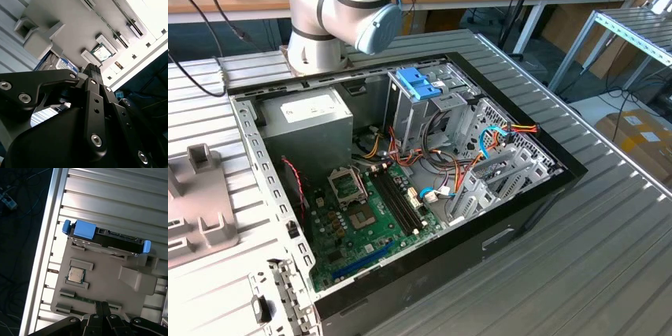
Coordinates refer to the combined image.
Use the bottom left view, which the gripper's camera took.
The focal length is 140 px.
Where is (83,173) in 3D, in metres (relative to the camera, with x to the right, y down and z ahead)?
(-0.002, -0.196, 0.345)

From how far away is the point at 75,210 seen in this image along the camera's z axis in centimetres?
34.7

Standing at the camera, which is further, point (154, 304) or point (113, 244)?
point (154, 304)

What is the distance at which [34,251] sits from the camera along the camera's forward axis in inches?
46.37

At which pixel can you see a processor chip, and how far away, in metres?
[76,274], 0.325 metres

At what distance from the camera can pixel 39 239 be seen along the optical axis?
0.345 meters

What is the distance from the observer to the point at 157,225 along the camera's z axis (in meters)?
0.337

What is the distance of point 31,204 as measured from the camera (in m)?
1.192

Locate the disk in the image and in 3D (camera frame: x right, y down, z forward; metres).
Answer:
[106, 240], at (0.030, -0.015, 0.185)

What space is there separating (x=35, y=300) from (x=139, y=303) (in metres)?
0.257

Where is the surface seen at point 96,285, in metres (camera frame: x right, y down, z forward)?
(0.029, 0.080, 0.332)

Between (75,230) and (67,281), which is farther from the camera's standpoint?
(67,281)

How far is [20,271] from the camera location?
117.6cm

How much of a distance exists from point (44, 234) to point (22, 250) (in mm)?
931

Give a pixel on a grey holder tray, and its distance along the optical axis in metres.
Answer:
(109, 280), 0.332 metres

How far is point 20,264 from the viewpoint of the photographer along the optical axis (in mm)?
1177

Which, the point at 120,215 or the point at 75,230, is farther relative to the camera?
the point at 120,215

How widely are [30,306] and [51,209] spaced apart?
9.56 inches

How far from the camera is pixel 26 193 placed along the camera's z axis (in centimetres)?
119.5

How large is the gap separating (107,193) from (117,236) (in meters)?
0.201
